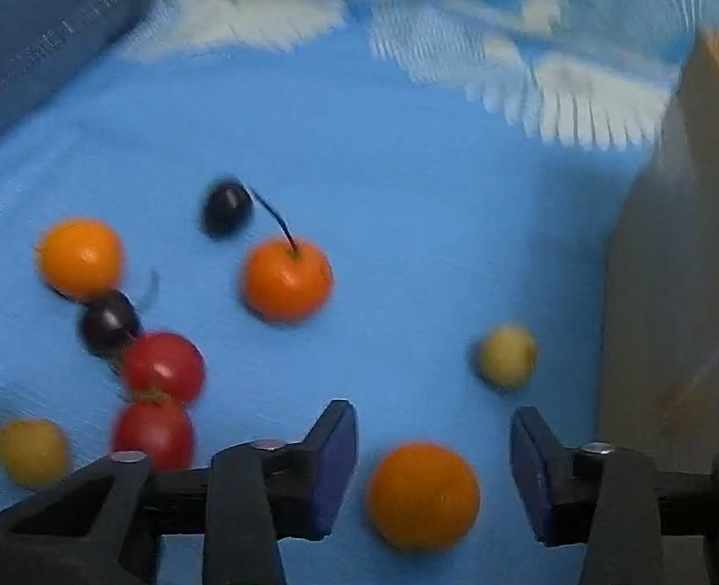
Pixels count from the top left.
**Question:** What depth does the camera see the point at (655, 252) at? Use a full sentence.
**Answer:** From where the picture was taken, the point at (655, 252) is about 9.0 inches away.

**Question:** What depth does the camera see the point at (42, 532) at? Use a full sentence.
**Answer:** From where the picture was taken, the point at (42, 532) is about 2.9 inches away.

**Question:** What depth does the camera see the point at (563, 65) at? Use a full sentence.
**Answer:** From where the picture was taken, the point at (563, 65) is about 19.0 inches away.

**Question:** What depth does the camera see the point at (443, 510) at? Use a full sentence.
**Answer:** From where the picture was taken, the point at (443, 510) is about 7.5 inches away.

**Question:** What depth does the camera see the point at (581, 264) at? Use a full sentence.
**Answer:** From where the picture was taken, the point at (581, 264) is about 12.8 inches away.

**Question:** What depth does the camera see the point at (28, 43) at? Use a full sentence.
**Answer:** From where the picture was taken, the point at (28, 43) is about 13.9 inches away.

